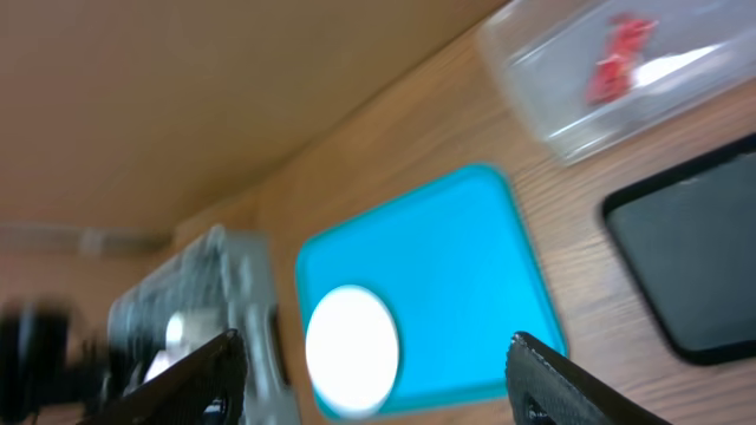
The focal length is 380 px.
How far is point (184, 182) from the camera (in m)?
0.771
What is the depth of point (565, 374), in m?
0.069
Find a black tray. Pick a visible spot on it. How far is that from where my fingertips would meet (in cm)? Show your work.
Where the fingertips would meet: pixel (373, 351), depth ≈ 9.5 cm
Black tray: pixel (680, 216), depth ≈ 41.3 cm
Ahead = object depth - fingertip depth = 41.3 - 9.5 = 31.8 cm
Right of the fingertips ≈ 33.4 cm
Down from the fingertips ≈ -2.9 cm
Total distance = √(ahead² + right² + down²) = √(31.8² + 33.4² + (-2.9)²) = 46.2 cm
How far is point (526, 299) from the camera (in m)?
0.490
